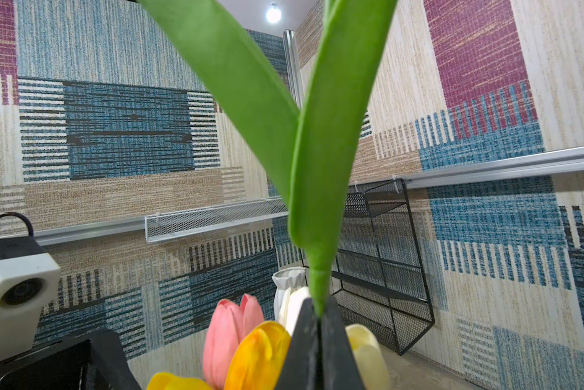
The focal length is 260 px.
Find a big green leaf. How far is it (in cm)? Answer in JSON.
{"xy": [188, 25], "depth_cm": 6.8}
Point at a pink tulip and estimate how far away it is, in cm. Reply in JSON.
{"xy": [234, 320], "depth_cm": 14.7}
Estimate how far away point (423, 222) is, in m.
0.587
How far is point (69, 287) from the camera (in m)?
0.551
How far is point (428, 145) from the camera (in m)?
0.555
